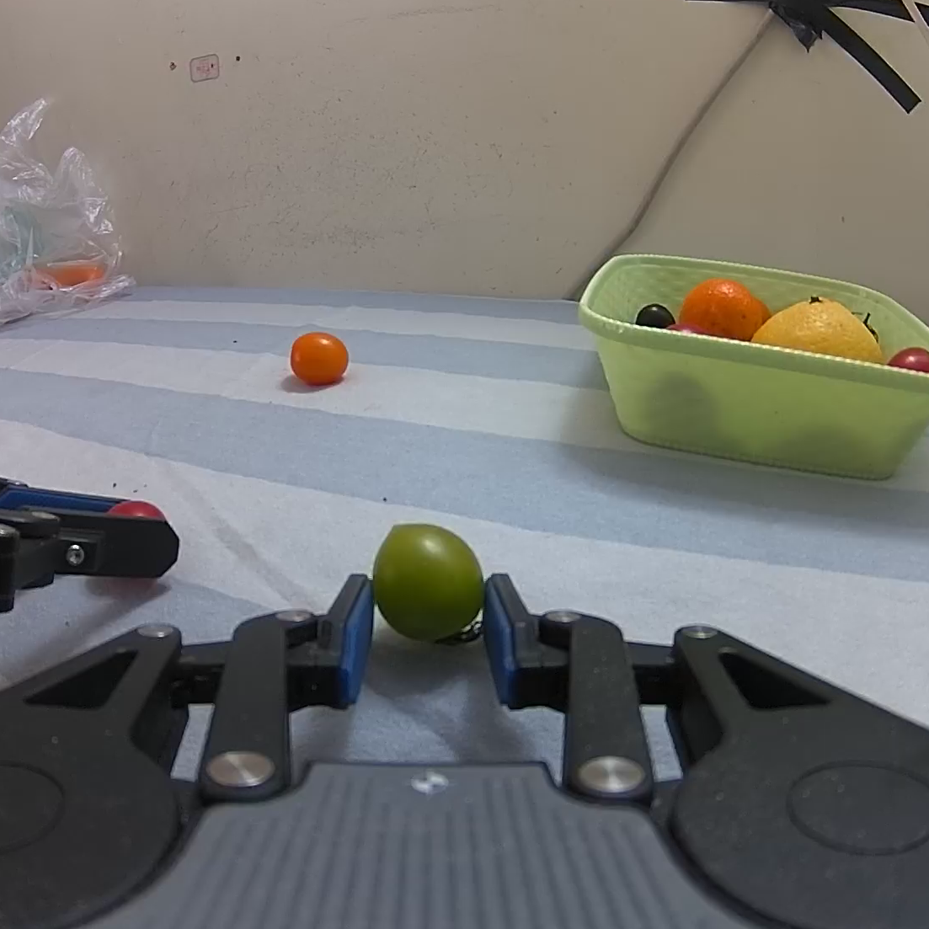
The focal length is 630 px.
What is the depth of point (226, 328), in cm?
43.8
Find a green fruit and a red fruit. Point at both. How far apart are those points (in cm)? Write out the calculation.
Green fruit: pixel (429, 578), depth ~ 13.8 cm
Red fruit: pixel (915, 357), depth ~ 19.9 cm
Gap across the image ~ 21.2 cm
Depth gap = 19.9 - 13.8 = 6.1 cm
Total distance = sqrt(gap across the image**2 + depth gap**2) = sqrt(21.2**2 + 6.1**2) = 22.1 cm
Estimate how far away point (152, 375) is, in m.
0.360
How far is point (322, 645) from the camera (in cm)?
10.1
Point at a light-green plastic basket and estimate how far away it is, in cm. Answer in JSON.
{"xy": [714, 396], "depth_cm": 22.4}
